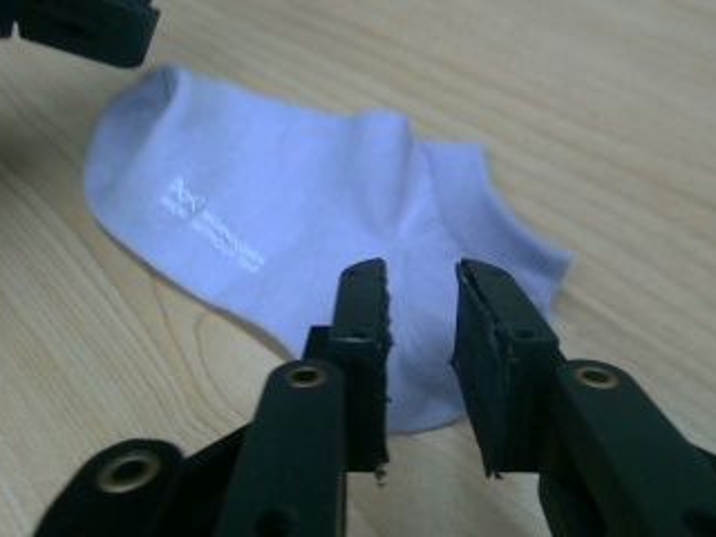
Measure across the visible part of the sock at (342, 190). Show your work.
Real size ≈ 8.0 cm
Opposite edges: (252, 321), (395, 113)
Size in pixels = √((395 - 252)² + (321 - 113)²) = 252 px
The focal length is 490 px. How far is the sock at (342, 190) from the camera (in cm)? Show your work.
Depth = focal length × real size / size in pixels = 490 × 8.0 / 252 = 15.6 cm
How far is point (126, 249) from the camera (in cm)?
16.4
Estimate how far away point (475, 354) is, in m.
0.086
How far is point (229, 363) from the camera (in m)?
0.137
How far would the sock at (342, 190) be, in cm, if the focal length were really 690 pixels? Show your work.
Depth = focal length × real size / size in pixels = 690 × 8.0 / 252 = 21.9 cm
